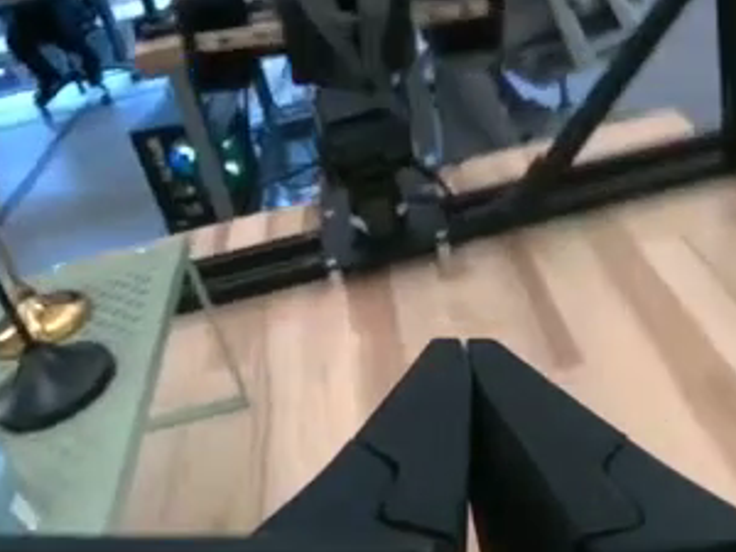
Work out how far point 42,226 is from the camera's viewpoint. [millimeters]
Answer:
Around 3207 millimeters.
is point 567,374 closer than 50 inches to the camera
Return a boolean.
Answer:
True
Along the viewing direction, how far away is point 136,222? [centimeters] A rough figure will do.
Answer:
Maybe 302 centimeters.
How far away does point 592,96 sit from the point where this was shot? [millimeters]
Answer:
718 millimeters.
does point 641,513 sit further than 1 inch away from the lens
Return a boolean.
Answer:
True
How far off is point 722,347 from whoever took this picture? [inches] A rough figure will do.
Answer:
It's 22 inches away.
